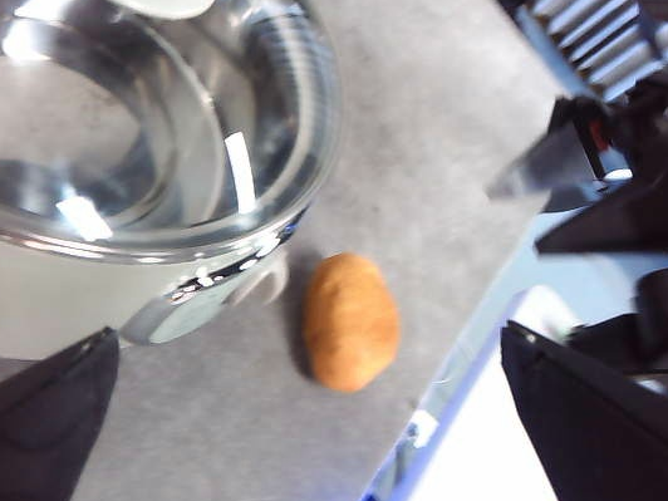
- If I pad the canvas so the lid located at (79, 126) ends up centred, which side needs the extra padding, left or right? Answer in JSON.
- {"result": "left"}
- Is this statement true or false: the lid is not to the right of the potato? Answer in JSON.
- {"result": "true"}
